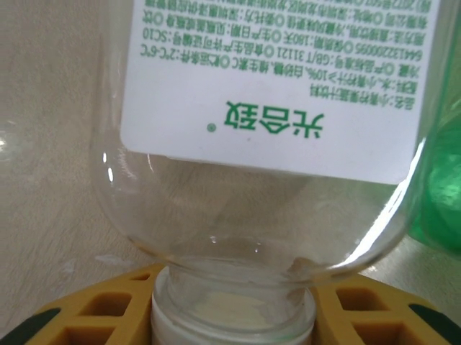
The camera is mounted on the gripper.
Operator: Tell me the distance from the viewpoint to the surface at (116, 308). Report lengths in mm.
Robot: 73 mm
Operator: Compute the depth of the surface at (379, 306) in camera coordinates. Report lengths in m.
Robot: 0.06 m
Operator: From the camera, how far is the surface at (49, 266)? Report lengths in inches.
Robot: 4 in
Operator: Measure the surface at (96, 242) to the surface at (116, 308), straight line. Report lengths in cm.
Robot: 3 cm
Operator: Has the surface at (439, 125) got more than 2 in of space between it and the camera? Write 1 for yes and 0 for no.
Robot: 1
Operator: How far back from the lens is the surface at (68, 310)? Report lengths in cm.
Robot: 6 cm
